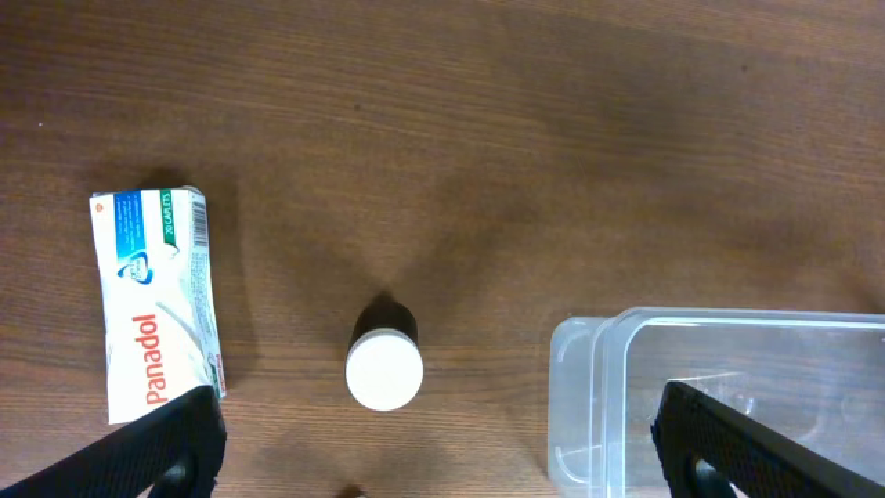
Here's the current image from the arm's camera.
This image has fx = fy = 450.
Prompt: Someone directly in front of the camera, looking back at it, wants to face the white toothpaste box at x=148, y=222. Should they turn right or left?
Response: right

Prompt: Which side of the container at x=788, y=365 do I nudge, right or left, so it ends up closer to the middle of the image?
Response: right

